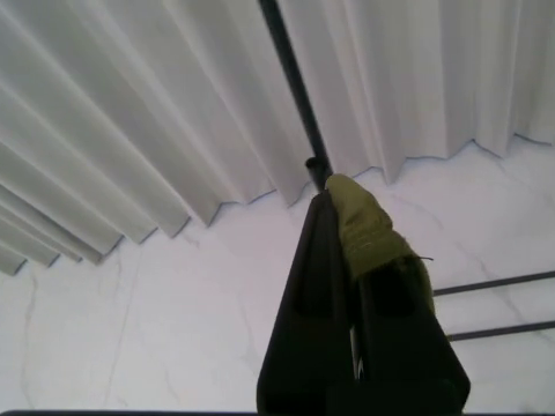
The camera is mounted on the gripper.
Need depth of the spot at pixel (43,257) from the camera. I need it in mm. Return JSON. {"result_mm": 1826}
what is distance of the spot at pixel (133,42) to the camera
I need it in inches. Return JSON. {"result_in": 42.4}
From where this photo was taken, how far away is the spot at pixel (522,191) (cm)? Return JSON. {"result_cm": 122.3}
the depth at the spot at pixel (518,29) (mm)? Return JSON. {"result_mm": 993}
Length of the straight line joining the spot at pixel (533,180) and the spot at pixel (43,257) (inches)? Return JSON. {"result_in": 82.6}
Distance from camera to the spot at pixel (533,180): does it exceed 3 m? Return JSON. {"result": false}
